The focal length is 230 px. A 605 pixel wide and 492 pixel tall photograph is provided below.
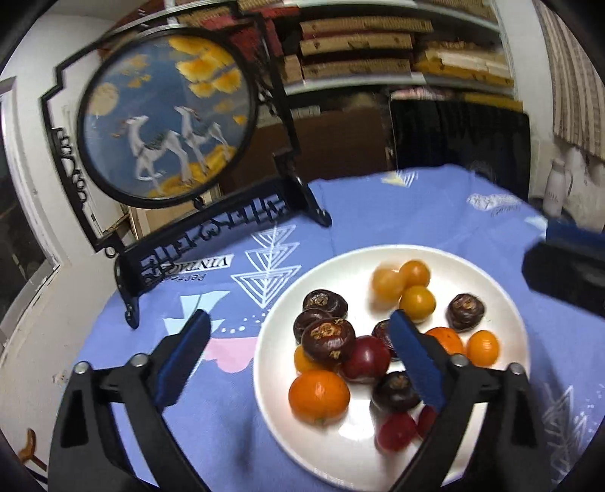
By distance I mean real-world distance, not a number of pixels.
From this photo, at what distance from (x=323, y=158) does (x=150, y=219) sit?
3.320 feet

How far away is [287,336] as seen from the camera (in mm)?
212

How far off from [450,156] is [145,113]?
3.868 ft

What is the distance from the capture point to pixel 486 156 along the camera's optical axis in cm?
83.8

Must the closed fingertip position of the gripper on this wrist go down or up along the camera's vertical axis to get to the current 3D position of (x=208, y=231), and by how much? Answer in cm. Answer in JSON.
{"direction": "up", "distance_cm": 6.5}

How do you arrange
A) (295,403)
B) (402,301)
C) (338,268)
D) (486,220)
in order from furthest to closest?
(486,220), (338,268), (402,301), (295,403)

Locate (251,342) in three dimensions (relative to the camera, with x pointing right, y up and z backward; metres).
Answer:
(-0.053, -0.103, -0.239)

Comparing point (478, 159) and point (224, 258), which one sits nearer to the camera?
point (224, 258)

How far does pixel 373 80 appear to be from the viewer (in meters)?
0.84

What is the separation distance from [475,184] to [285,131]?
435 millimetres

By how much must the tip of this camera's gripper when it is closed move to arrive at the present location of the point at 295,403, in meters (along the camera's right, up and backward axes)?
(-0.003, -0.075, -0.008)

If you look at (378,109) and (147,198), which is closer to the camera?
(147,198)

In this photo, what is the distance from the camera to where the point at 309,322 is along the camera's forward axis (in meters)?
0.19

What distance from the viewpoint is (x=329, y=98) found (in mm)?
950

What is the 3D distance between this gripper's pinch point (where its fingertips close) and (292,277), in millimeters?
186

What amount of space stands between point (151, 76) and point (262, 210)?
31.2 centimetres

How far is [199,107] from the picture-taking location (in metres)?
0.28

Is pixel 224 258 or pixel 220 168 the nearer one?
pixel 220 168

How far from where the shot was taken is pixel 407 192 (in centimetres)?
44.6

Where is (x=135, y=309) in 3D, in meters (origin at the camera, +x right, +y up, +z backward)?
(-0.268, -0.098, -0.303)

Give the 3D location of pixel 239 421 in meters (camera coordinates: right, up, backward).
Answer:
(-0.055, -0.158, -0.164)

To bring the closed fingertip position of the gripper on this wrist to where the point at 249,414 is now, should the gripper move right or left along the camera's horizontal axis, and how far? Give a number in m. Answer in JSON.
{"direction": "left", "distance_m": 0.045}

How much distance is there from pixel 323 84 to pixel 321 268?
0.98 metres

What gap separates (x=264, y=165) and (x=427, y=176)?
2.576 feet

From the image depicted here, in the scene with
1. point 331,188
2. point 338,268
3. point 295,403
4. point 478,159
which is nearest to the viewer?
point 295,403

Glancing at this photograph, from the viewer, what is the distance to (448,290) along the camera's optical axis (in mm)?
220

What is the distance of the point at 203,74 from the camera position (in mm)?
261
